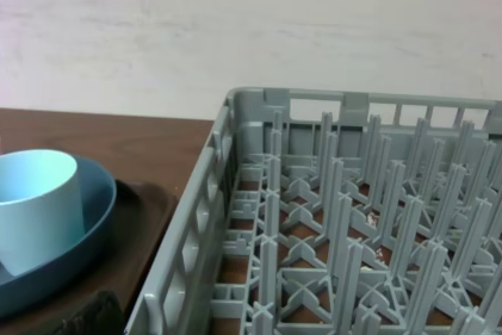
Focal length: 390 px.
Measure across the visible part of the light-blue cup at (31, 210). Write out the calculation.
Actual size ≈ 9.1 cm
Edges: (4, 155), (54, 256)
Size in pixels = sqrt((54 - 4)^2 + (256 - 155)^2) = 113 px
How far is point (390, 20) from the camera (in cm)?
53.5
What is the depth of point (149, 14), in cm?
53.4
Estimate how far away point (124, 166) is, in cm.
47.5
